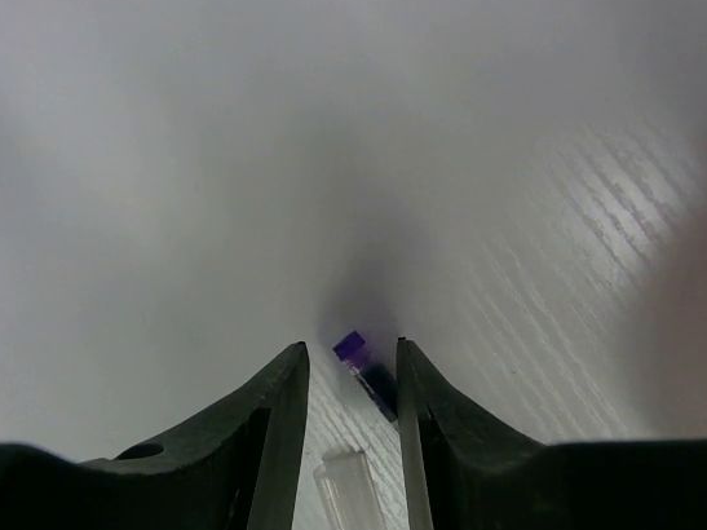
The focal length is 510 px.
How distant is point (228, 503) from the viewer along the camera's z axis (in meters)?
0.066

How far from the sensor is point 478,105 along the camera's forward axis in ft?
0.471

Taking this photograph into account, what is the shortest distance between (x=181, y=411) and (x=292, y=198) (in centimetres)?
8.6

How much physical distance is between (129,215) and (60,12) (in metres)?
0.068

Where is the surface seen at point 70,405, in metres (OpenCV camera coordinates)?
(-0.105, 0.052, 0.190)

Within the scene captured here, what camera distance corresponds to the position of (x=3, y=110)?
0.180 m

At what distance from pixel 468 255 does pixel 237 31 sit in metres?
0.097

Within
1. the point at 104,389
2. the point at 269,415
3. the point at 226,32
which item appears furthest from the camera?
the point at 104,389

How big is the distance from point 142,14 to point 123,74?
19mm

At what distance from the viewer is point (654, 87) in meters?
0.133

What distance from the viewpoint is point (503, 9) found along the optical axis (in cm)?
13.9

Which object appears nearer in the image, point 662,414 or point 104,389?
point 662,414

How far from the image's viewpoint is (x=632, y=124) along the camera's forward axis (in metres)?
0.135

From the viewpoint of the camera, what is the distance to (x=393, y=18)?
14.6 centimetres

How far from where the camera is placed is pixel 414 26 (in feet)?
0.476

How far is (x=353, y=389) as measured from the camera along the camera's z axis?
0.163m

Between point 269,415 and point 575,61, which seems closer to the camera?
point 269,415

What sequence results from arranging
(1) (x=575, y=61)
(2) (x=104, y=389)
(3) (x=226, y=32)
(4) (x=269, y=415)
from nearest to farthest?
1. (4) (x=269, y=415)
2. (1) (x=575, y=61)
3. (3) (x=226, y=32)
4. (2) (x=104, y=389)

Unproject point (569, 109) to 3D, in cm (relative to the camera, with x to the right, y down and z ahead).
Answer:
(5.9, -4.2, 13.8)

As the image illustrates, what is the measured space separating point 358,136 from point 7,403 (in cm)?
16.9

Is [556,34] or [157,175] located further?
[157,175]

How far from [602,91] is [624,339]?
0.226 feet

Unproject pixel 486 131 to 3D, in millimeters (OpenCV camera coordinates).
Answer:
(38, -38, 144)
